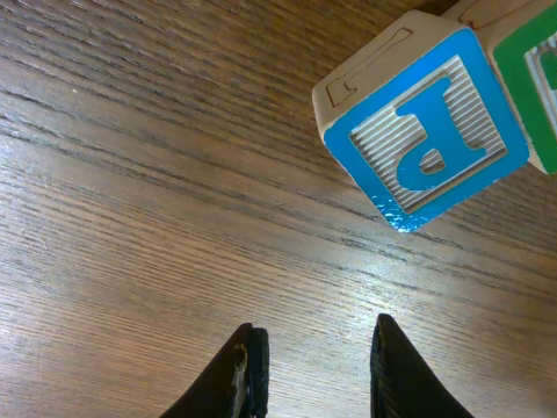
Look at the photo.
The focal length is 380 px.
Work out whether the surface at (443, 148) or the surface at (526, 332) is the more distant one.
Answer: surface at (526, 332)
What margin of depth does the surface at (456, 308) have over the surface at (159, 188) in centimeters? Digits only.
Answer: 2.3
What is the distance between the camera and the surface at (392, 304) in centimeters? Digits only.
Answer: 13.1
What's the depth of the surface at (368, 253) in this frame in centimeters? Digits only.
Answer: 12.0
Find out if the surface at (539, 361) is farther than 7.4 centimetres from the camera
Answer yes or no.
Answer: yes
How far is it from the surface at (392, 304) over to the surface at (539, 361) in centimeters? Digits only.
Answer: 7.6
